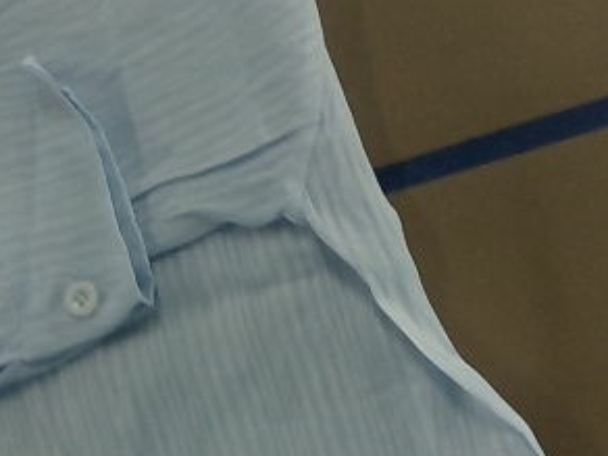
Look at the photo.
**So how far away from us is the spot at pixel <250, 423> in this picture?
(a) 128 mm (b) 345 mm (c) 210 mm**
(b) 345 mm

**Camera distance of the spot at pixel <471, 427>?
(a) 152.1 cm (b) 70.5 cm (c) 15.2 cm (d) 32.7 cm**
(d) 32.7 cm

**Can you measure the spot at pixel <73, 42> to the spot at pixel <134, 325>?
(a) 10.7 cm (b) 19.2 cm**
(a) 10.7 cm

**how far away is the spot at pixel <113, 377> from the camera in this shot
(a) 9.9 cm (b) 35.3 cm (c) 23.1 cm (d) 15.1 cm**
(b) 35.3 cm

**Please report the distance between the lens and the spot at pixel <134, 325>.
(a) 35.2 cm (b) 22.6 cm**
(a) 35.2 cm

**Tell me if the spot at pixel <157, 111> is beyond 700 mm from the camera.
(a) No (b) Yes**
(a) No

